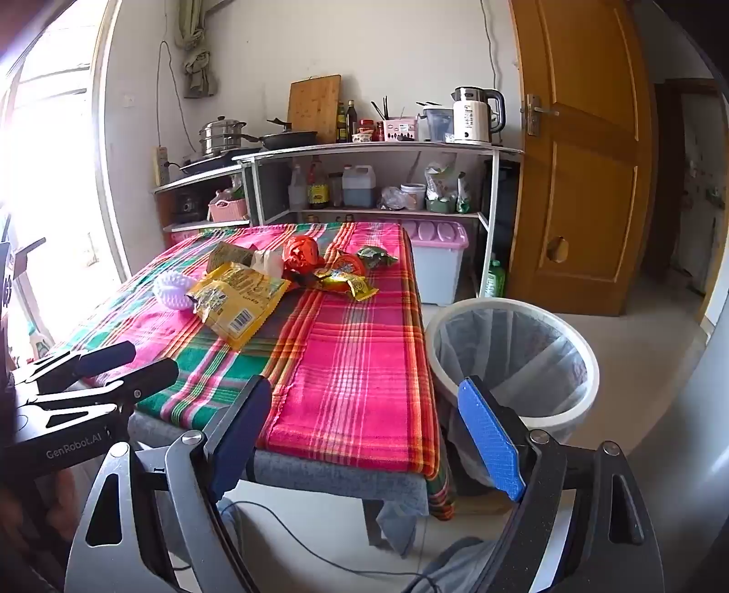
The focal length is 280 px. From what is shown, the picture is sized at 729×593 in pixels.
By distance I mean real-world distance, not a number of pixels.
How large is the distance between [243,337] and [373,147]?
0.990 meters

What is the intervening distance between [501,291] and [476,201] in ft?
1.602

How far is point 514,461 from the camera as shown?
6.3 centimetres

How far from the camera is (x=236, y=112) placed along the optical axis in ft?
4.340

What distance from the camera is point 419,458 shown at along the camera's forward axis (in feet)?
0.536

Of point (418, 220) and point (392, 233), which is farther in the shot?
point (418, 220)

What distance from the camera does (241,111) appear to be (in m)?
1.319

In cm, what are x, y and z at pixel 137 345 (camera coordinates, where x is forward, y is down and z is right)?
(27.1, 4.9, -28.7)

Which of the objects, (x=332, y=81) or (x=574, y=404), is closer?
(x=574, y=404)

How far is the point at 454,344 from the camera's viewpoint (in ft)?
1.359

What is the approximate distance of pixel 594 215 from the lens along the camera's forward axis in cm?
88.6

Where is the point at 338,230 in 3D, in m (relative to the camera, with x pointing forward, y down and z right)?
(0.601, -0.168, -0.053)

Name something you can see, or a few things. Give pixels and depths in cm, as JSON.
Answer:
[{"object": "lined bin", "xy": [515, 360], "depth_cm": 42.0}]

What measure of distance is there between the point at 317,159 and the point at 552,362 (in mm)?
1368

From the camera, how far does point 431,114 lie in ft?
3.249

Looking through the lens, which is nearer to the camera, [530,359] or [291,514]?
[530,359]

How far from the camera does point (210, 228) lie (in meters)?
1.298

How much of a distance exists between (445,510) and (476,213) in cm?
130.5
